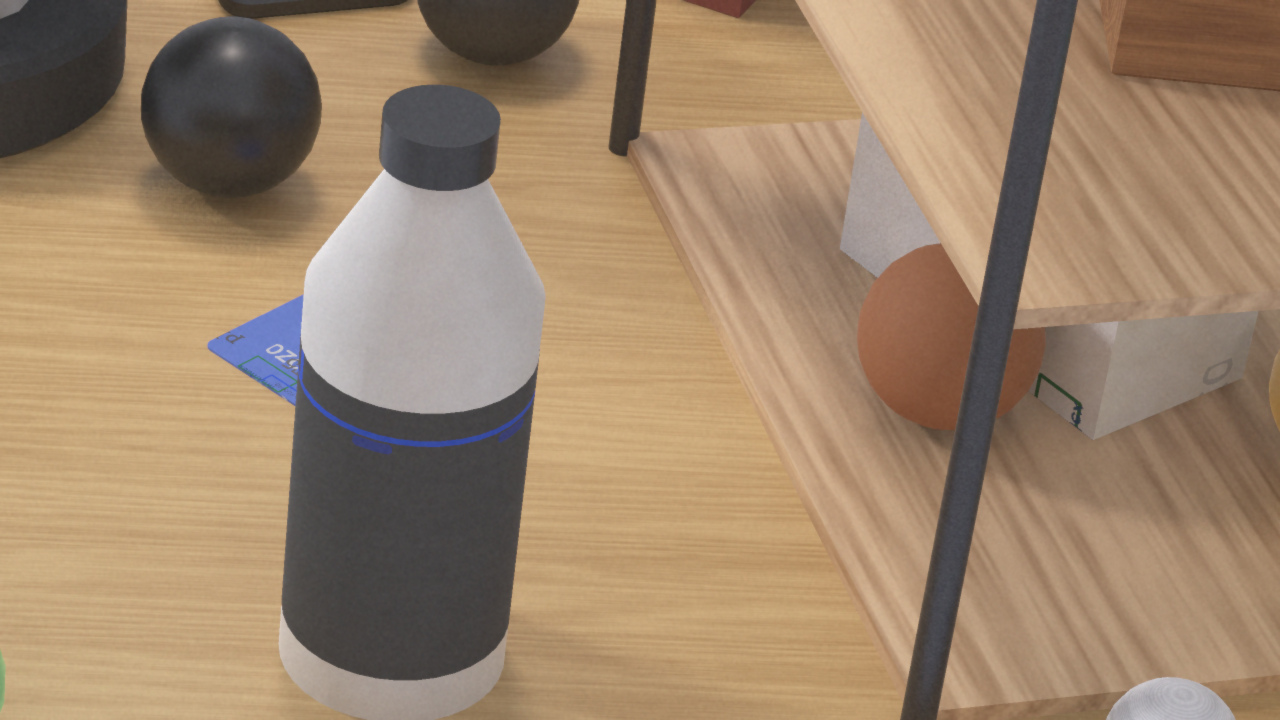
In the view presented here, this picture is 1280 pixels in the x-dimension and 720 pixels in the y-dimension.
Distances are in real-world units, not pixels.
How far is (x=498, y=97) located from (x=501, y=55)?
0.58 inches

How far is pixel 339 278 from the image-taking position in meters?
1.015

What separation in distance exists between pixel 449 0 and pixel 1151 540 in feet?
1.050

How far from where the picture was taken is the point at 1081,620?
113.7 cm

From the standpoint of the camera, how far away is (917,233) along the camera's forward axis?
124.8 centimetres

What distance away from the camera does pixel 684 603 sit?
1134mm

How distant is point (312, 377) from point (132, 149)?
288 mm

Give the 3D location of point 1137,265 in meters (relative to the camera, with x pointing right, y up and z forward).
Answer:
(0.131, 0.025, 1.044)

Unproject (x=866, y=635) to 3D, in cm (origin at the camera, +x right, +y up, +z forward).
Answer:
(6.4, -7.8, 113.1)

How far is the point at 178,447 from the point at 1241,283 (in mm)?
323

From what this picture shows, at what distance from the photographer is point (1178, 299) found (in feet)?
3.391

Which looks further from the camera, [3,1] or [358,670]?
[3,1]

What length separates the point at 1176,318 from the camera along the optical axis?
1204mm

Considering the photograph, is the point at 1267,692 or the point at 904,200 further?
the point at 904,200

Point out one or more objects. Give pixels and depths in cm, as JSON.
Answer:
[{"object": "ball", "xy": [231, 107], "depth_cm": 124.2}]

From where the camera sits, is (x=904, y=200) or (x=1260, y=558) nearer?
(x=1260, y=558)

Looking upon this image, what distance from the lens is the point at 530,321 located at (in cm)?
102.4

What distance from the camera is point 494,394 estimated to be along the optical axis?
40.29 inches
